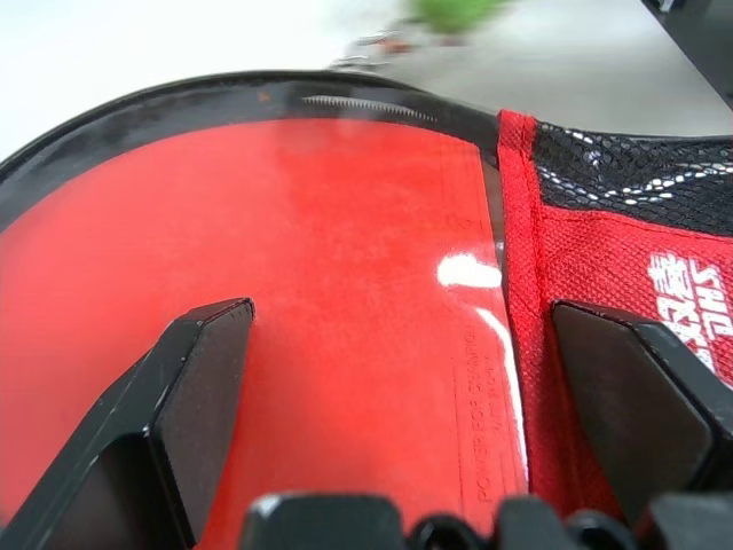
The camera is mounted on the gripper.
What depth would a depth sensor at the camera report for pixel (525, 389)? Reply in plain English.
Around 9.6 cm.
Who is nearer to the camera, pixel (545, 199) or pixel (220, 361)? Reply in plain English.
Pixel (220, 361) is closer.
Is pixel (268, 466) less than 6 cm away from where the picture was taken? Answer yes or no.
No
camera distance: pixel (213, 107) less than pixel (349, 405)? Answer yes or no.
No
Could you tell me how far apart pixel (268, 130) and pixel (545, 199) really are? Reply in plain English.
That's roughly 9.7 cm.
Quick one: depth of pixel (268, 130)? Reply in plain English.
About 16.2 cm.
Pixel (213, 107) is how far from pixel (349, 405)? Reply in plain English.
Best guess: 13.2 cm.
